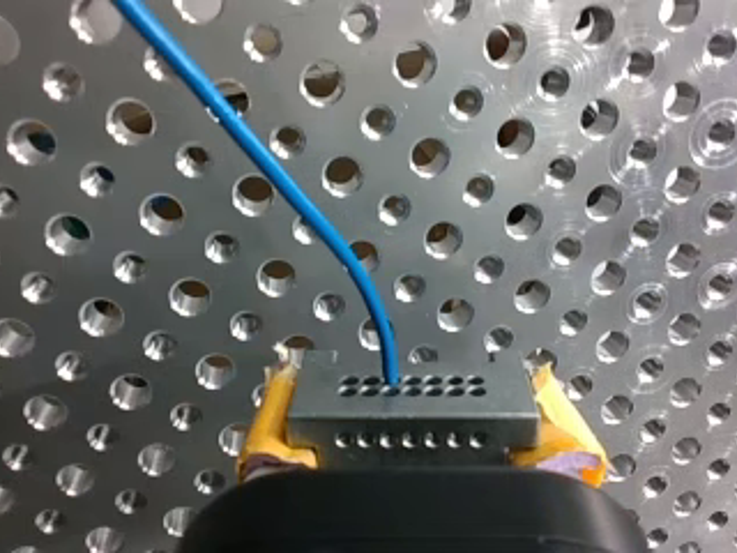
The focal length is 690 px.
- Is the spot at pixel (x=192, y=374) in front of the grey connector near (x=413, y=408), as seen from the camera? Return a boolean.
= false
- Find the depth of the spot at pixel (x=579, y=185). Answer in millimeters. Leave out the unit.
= 164
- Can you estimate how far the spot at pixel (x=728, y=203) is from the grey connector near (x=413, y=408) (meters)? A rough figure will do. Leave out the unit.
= 0.10
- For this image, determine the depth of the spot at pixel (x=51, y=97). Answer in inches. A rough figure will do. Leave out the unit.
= 6
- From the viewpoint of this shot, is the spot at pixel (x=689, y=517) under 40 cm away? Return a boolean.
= true
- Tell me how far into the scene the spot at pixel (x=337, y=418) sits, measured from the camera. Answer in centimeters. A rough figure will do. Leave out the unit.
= 12
